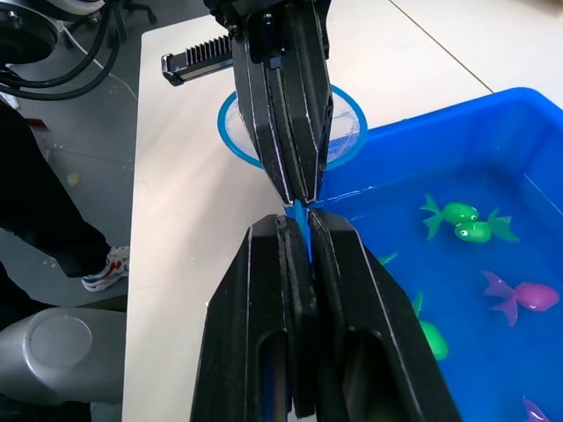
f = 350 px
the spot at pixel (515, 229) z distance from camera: 240 millimeters
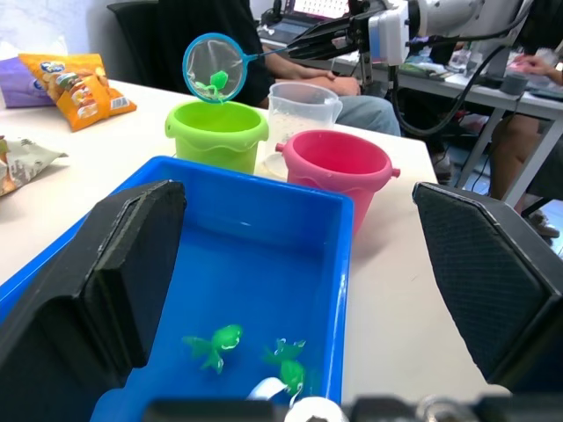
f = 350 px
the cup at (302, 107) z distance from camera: 407 millimeters
